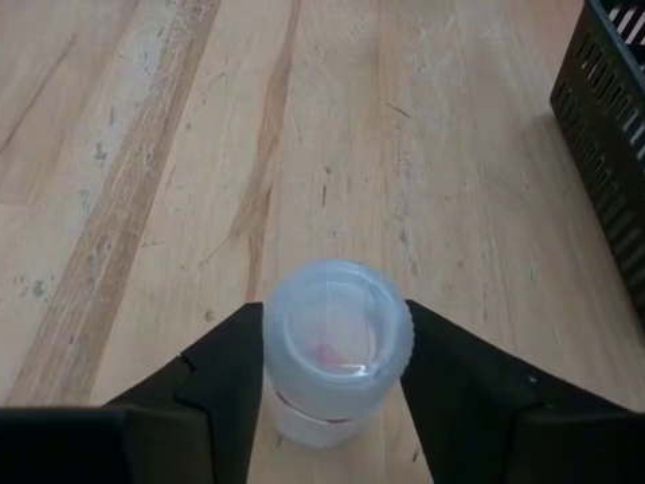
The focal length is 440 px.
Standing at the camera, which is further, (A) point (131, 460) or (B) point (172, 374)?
(B) point (172, 374)

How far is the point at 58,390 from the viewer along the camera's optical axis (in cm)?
13.3

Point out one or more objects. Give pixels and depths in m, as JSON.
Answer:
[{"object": "wooden table", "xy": [57, 202], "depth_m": 0.171}, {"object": "small white round plastic vial", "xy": [336, 338], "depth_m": 0.092}]

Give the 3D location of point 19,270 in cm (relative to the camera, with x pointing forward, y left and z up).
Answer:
(15.3, 11.2, -1.1)

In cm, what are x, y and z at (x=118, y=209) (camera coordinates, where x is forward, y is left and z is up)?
(17.3, 8.3, 1.3)

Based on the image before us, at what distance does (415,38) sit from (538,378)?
0.763 ft

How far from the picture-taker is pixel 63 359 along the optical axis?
13.9 centimetres

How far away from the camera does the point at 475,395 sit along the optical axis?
0.07 m

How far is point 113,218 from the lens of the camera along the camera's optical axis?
0.17 m

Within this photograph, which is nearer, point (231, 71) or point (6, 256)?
point (6, 256)

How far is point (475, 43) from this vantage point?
25.8 centimetres

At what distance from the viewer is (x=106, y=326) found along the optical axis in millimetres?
147

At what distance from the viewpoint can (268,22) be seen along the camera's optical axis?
25.2cm

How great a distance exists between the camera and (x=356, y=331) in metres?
0.09

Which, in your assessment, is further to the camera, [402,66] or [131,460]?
[402,66]

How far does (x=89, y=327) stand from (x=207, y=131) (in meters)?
0.10

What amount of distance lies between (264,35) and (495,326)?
0.627 ft

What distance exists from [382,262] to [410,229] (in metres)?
0.02
